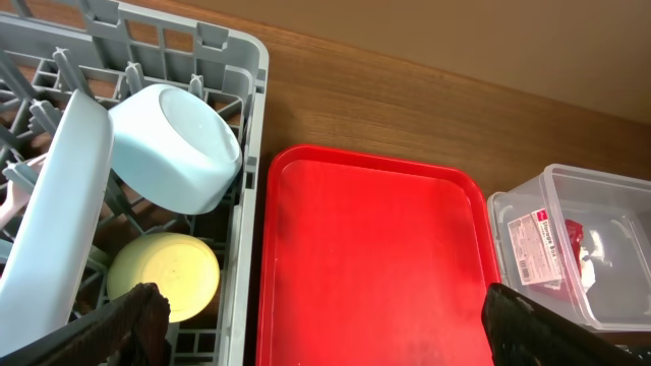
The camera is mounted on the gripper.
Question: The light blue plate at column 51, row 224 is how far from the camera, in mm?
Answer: approximately 120 millimetres

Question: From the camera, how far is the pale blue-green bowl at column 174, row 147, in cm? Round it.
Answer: approximately 24 centimetres

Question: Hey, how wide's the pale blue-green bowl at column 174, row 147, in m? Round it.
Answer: approximately 0.11 metres

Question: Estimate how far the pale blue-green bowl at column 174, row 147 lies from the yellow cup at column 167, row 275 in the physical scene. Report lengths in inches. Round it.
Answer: approximately 4 inches

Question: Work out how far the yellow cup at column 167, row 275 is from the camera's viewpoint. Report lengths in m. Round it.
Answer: approximately 0.21 metres

